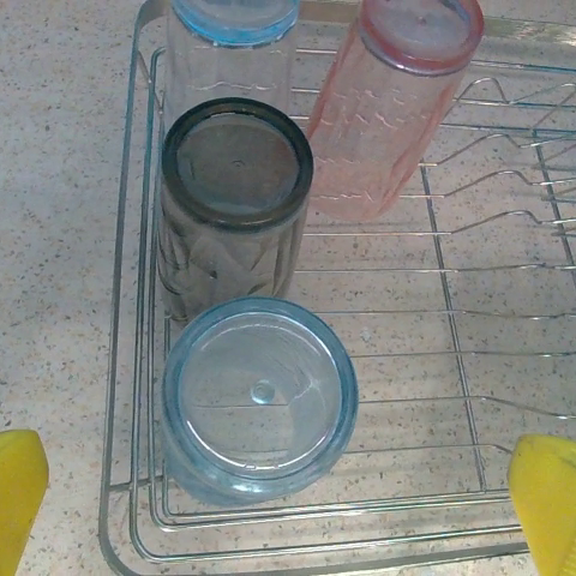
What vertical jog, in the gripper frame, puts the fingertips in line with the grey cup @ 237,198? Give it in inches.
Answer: Up by 0.8 in.
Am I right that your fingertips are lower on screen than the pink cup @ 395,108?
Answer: Yes.
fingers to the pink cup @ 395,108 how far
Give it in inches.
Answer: 7.9 in.
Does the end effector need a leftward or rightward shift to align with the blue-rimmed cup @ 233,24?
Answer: Left.
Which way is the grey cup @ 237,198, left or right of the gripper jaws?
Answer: Left.
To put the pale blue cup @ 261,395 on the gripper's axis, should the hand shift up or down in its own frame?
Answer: Down.
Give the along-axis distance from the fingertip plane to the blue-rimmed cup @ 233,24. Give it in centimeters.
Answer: 17.1 cm.
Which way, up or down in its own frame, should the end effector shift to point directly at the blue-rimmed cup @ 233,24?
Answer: Up.
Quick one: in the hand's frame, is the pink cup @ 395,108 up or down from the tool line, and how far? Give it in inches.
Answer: Up by 1.8 in.
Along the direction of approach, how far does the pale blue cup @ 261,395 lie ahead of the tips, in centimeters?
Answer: 5.3 cm.
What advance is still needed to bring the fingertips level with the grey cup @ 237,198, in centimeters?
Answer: 10.8 cm.
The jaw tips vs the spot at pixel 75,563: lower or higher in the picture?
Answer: Higher.
